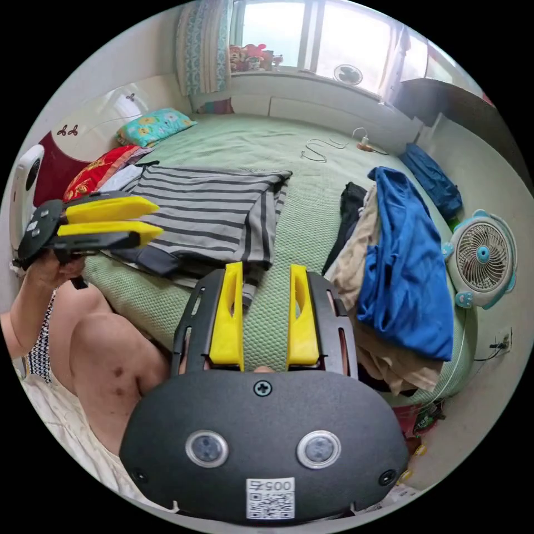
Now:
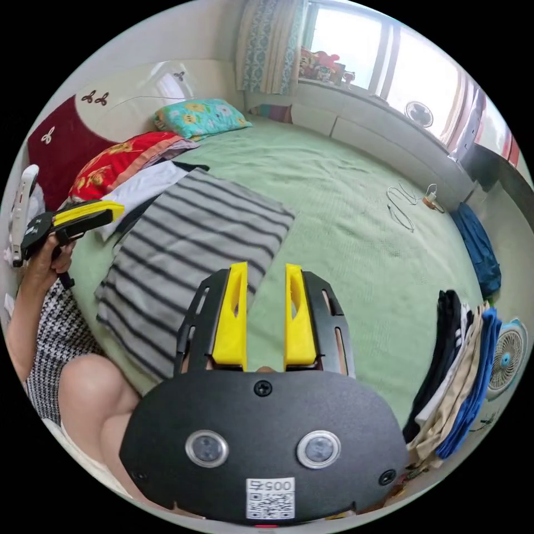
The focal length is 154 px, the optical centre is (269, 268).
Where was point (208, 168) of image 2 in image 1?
[158, 162]
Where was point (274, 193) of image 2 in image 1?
[197, 164]
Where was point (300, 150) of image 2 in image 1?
[230, 132]
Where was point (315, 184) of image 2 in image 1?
[231, 151]
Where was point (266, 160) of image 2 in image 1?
[199, 146]
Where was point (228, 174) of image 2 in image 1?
[170, 162]
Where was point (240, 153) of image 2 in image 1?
[182, 147]
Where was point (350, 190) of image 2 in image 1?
[263, 148]
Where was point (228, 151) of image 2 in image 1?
[174, 148]
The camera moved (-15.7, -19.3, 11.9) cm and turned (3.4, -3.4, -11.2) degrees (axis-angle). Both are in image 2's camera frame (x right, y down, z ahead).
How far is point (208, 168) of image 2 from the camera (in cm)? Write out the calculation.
Match in image 1: (158, 162)
Lens distortion: too large to triangulate
Depth by eye ≈ 38.5 cm
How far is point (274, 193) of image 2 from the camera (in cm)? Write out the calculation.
Match in image 1: (197, 164)
Lens distortion: too large to triangulate
Depth by eye ≈ 33.6 cm
